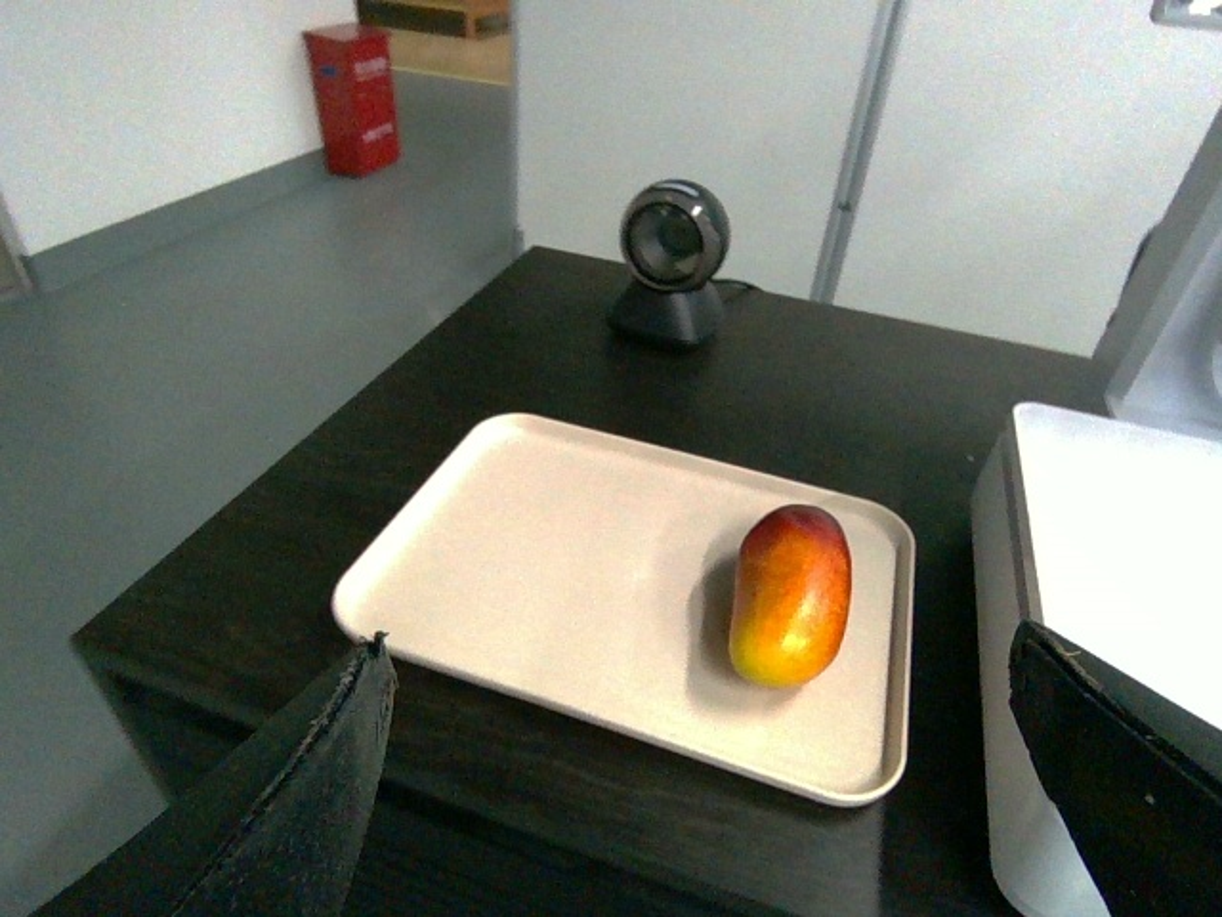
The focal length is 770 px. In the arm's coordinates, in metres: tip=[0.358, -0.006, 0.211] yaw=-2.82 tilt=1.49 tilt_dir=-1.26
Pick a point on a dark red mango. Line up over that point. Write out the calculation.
Dark red mango: pixel (793, 595)
Going straight down, the gripper lands: below the picture
Gap right in the picture ≈ 0.090 m
Gap up in the picture ≈ 0.205 m
Picture right, in the arm's axes = (cos(yaw), sin(yaw)) = (cos(-2.82), sin(-2.82)) = (-0.949, -0.316)
Picture up, in the arm's axes = (-sin(yaw), cos(yaw)) = (0.316, -0.949)
Move = gap right × picture right + gap up × picture up = 0.090 × (-0.949, -0.316) + 0.205 × (0.316, -0.949) = (-0.021, -0.223) m
New position = tip + move = (0.358, -0.006) + (-0.021, -0.223) = (0.337, -0.229) m
Length of the move = √((-0.021)² + (-0.223)²) = 0.224 m
Lined up already (within 0.02 m)? 0.224 ≥ 0.02, so no
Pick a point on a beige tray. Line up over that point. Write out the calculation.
Beige tray: pixel (556, 554)
Going straight down, the gripper lands: below the picture
Gap right in the picture ≈ -0.029 m
Gap up in the picture ≈ 0.280 m
Picture right, in the arm's axes = (cos(yaw), sin(yaw)) = (cos(-2.82), sin(-2.82)) = (-0.949, -0.316)
Picture up, in the arm's axes = (-sin(yaw), cos(yaw)) = (0.316, -0.949)
Move = gap right × picture right + gap up × picture up = -0.029 × (-0.949, -0.316) + 0.280 × (0.316, -0.949) = (0.116, -0.257) m
New position = tip + move = (0.358, -0.006) + (0.116, -0.257) = (0.474, -0.263) m
Length of the move = √(0.116² + (-0.257)²) = 0.282 m
Lined up already (within 0.02 m)? 0.282 ≥ 0.02, so no
